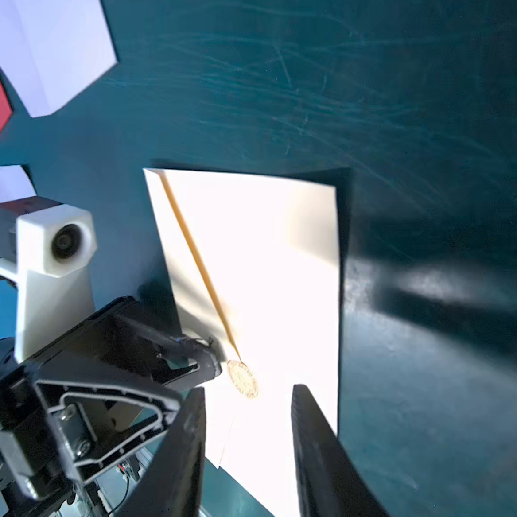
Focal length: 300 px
Sighting down the gripper, is the round gold seal at x=242, y=378 within 0.03 m of that line?
Options: No | Yes
No
Robot, how far up or down in your own frame do you need to shift to line up with the envelope at x=277, y=266?
Options: 0.02 m up | 0.02 m down
0.02 m up
From the tips of the fingers, how far forward along the approach axis is the envelope at x=277, y=266?
Options: 0.02 m | 0.05 m | 0.03 m
0.05 m
From the tips of the fingers, how far forward along the approach axis is the round gold seal at x=242, y=378?
Options: 0.06 m | 0.01 m | 0.03 m
0.06 m
